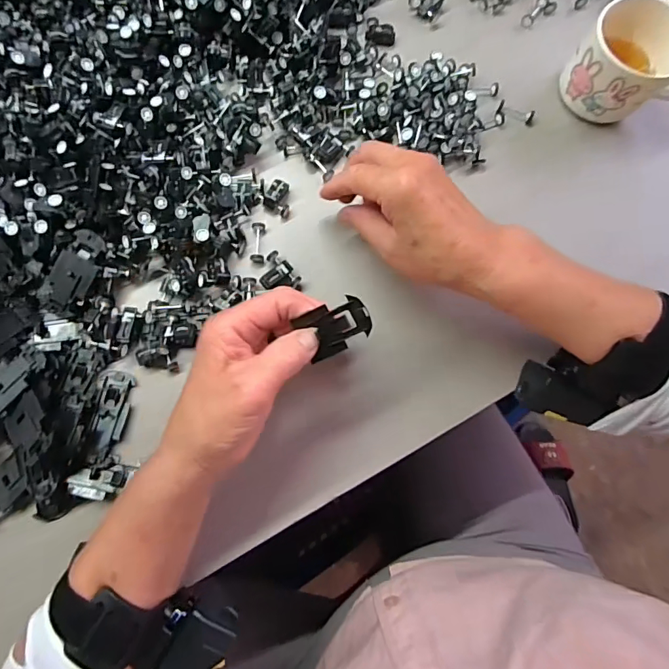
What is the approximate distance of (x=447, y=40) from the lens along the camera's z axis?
0.385 meters

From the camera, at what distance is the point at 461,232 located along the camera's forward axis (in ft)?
0.897

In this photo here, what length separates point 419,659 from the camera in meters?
0.305

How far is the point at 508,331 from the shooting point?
346 millimetres

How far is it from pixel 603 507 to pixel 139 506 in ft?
3.544

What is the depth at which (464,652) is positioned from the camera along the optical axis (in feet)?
0.984

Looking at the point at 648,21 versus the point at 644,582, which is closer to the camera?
the point at 648,21

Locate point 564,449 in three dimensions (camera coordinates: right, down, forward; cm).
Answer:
(49.7, 24.3, 104.5)

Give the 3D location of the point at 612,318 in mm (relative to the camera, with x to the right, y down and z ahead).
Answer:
(162, -12, 275)

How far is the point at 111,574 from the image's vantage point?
24.7 cm

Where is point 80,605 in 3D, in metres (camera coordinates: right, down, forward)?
(-0.137, 0.143, 0.247)

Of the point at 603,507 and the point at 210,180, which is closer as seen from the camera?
the point at 210,180

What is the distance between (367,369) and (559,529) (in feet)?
1.111

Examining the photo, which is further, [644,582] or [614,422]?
[644,582]

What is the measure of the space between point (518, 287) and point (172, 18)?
347 mm

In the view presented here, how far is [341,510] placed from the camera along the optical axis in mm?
679

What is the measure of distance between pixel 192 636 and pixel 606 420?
28.8 centimetres

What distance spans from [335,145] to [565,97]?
20.2cm

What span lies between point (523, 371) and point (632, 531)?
0.968 m

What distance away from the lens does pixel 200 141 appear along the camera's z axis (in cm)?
33.3

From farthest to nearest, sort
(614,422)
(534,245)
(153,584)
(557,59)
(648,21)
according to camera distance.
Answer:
(557,59), (648,21), (614,422), (534,245), (153,584)

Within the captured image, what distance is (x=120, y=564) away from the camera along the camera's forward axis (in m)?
0.249

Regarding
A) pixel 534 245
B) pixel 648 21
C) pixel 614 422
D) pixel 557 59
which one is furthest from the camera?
pixel 557 59
